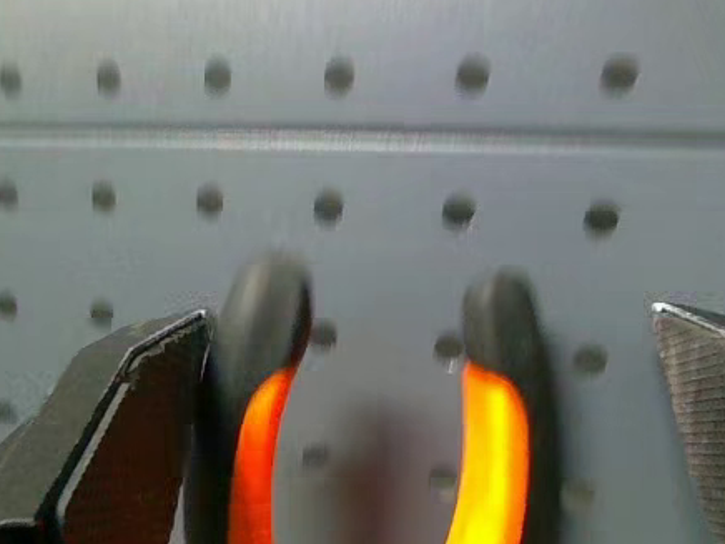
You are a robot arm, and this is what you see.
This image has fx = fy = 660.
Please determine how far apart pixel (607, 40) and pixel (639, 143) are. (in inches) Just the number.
0.7

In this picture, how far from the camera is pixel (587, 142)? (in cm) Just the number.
11.3

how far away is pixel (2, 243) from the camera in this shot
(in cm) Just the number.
13.9

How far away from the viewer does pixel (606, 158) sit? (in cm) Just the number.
11.3

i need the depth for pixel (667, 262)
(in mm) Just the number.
111

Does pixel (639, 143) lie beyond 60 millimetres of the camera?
yes

